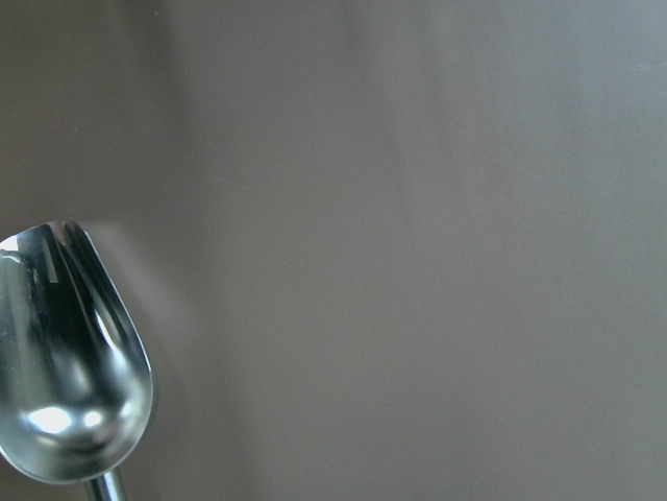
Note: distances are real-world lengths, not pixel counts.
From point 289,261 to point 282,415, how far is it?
0.10m

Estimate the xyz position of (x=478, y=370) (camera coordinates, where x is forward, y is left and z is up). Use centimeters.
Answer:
(30.7, -9.2, -7.7)

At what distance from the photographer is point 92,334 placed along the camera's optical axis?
0.897ft

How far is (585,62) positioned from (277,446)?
301 mm

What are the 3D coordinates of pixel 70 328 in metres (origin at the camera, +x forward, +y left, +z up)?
(0.272, 0.150, -0.045)

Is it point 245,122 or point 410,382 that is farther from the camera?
point 410,382

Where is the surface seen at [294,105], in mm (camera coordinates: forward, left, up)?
(282, 24, 84)

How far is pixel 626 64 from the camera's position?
28.6 cm

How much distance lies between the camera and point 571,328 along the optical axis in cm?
30.6

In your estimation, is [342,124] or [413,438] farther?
[413,438]

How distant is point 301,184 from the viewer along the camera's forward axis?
28.8 centimetres

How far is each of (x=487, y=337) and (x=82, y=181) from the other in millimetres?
263

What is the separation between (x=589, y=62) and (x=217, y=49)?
0.22 metres

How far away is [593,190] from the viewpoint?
0.29 meters

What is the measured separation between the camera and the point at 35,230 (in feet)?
0.90

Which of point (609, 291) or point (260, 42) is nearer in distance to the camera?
point (260, 42)

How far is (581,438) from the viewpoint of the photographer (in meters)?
0.32

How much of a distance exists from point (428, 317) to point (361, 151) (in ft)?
0.36

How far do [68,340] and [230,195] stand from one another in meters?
0.12

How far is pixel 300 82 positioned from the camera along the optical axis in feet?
0.92

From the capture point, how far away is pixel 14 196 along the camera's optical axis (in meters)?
0.28
